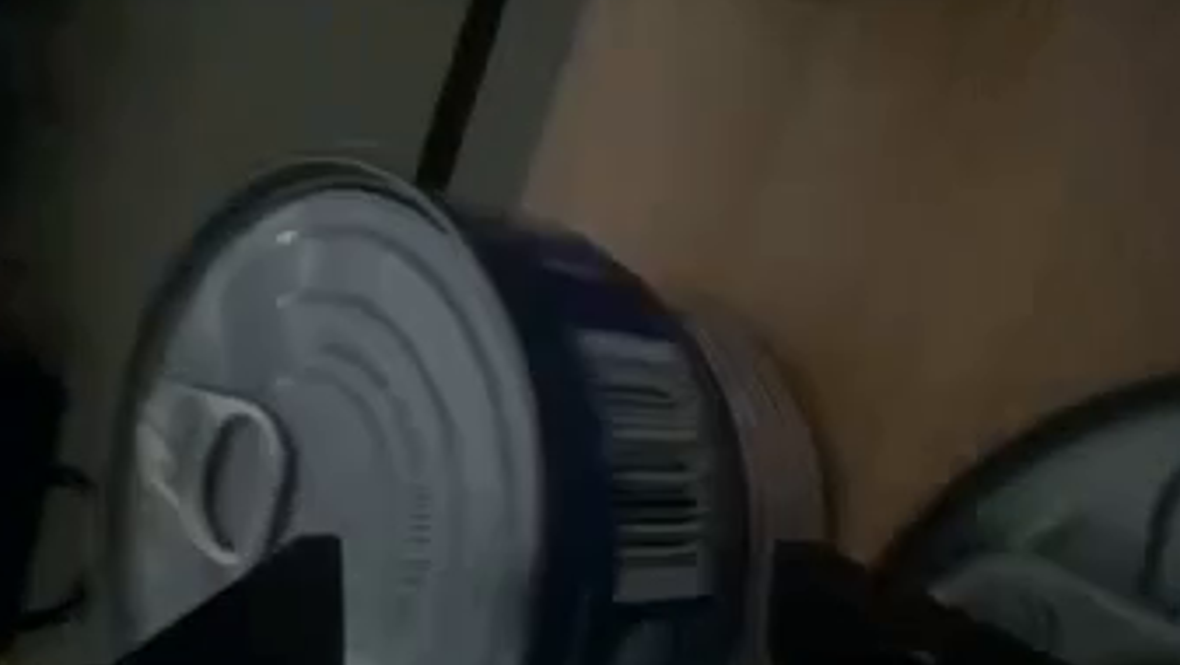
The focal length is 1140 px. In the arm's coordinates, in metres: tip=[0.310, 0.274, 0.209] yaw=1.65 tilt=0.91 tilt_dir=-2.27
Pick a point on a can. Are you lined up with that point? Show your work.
Can: at (421, 386)
Going straight down, the gripper lands at: (585, 593)
Gap right in the image ≈ -0.014 m
Gap up in the image ≈ 0.021 m
Image right, in the arm's axes = (cos(yaw), sin(yaw)) = (cos(1.65), sin(1.65)) = (-0.079, 0.997)
Image up, in the arm's axes = (-sin(yaw), cos(yaw)) = (-0.997, -0.079)
Move = gap right × image right + gap up × image up = -0.014 × (-0.079, 0.997) + 0.021 × (-0.997, -0.079) = (-0.020, -0.016) m
Target = tip + move = (0.310, 0.274) + (-0.020, -0.016) = (0.290, 0.258) m
Distance to move = √((-0.020)² + (-0.016)²) = 0.026 m
Lined up (within 0.02 m)? 0.026 ≥ 0.02, so no
